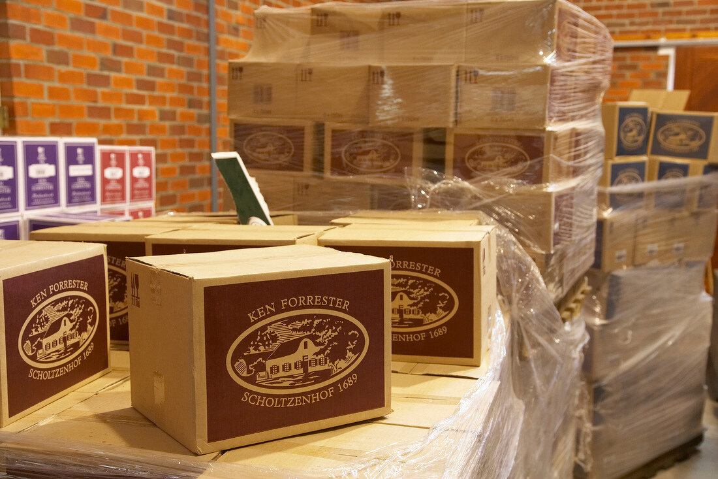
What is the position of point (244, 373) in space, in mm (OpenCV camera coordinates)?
(-174, 204, 1067)

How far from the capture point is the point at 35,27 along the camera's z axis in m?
2.72

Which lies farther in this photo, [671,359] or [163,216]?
[671,359]

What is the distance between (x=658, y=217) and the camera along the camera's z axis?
3.42 m

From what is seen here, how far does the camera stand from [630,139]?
3.49 metres

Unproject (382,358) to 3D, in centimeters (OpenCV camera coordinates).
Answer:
(4, 20, 119)

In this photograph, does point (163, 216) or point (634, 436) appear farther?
point (634, 436)

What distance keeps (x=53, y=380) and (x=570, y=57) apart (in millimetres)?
1749

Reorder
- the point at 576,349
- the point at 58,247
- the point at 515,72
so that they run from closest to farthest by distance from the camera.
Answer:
1. the point at 58,247
2. the point at 515,72
3. the point at 576,349

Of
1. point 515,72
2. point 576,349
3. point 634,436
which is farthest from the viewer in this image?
point 634,436

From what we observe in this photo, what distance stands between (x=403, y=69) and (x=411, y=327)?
0.94 metres

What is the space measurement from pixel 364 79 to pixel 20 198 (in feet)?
3.59

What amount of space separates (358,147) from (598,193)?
1.54 metres

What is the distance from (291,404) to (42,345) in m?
0.45

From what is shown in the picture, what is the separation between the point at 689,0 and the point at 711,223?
3.23m

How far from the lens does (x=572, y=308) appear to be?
253cm

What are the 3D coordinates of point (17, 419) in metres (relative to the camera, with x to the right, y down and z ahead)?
(-0.56, 0.30, 1.16)

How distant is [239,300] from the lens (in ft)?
3.45

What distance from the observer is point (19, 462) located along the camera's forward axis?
3.56 feet

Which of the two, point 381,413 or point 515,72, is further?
point 515,72

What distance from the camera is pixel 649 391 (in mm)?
3393

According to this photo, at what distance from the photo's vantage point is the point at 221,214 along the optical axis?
6.83 feet

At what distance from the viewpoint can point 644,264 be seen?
3369 mm
